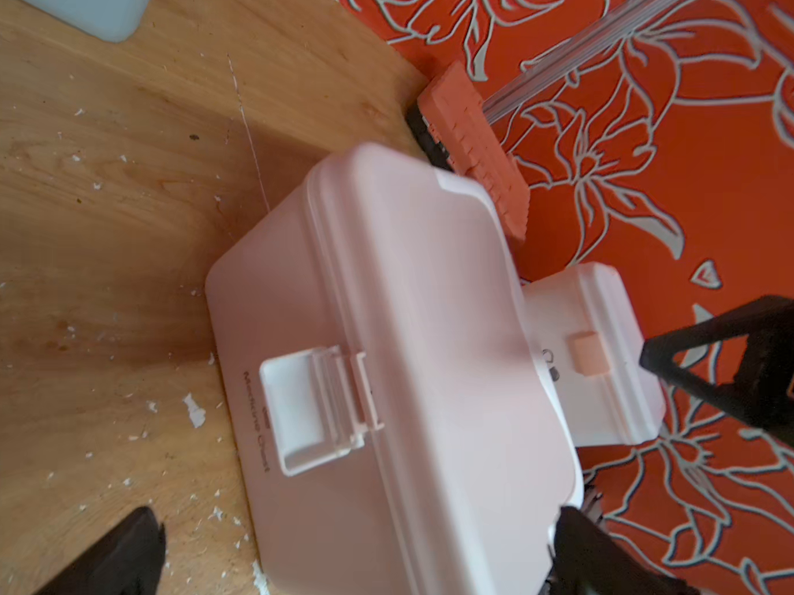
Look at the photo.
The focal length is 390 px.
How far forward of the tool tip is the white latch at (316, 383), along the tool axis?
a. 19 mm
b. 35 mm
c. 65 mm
c. 65 mm
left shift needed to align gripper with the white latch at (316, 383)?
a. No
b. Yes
b. Yes
